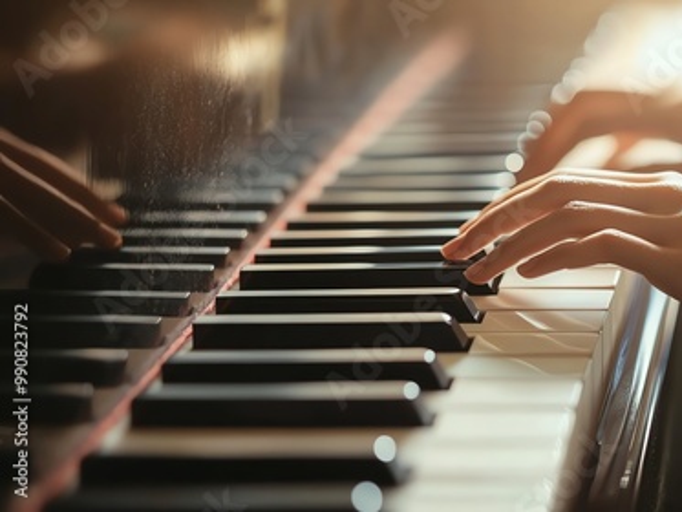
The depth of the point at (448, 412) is 56.8 centimeters.
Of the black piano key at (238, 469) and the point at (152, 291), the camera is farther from the point at (152, 291).
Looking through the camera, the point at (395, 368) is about 58.9 centimeters away.
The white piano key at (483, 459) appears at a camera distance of 53.5 centimeters.
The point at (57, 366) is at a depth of 56.4 centimeters.
